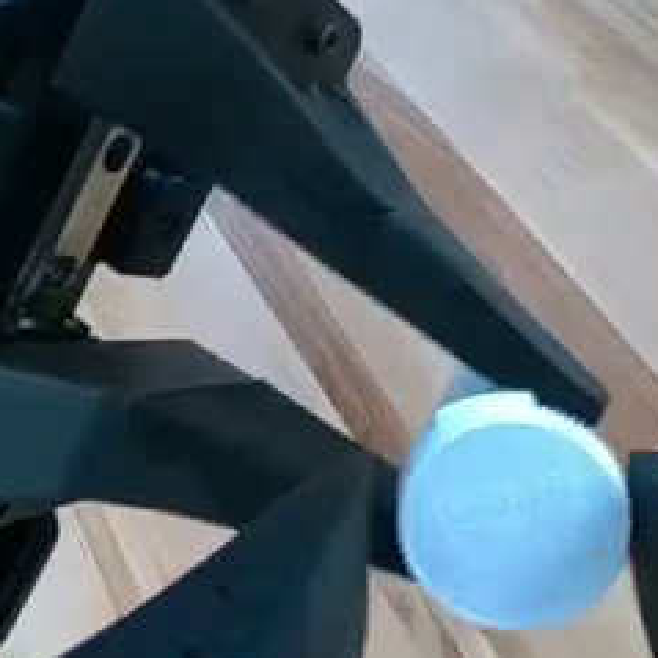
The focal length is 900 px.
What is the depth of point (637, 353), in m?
0.277
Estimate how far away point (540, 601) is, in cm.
10.5
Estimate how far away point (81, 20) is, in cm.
11.2
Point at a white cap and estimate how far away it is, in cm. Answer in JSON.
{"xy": [510, 485], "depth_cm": 10.3}
